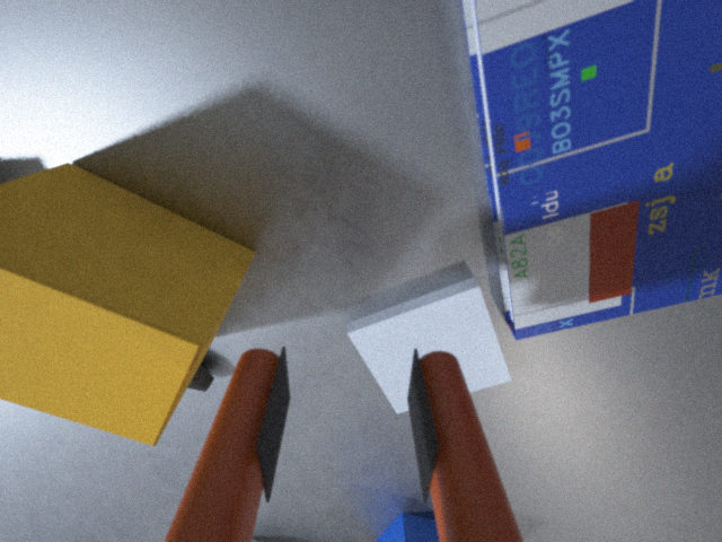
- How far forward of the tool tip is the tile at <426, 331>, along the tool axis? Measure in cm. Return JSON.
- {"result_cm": 3.7}
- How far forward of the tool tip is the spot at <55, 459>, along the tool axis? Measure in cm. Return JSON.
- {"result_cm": 4.8}
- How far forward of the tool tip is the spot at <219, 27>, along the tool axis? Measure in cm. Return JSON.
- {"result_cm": 4.2}
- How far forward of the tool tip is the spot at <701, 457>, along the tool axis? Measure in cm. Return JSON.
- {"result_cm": 4.2}
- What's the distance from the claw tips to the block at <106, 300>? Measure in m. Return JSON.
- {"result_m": 0.063}
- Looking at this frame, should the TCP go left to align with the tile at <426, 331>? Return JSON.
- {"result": false}
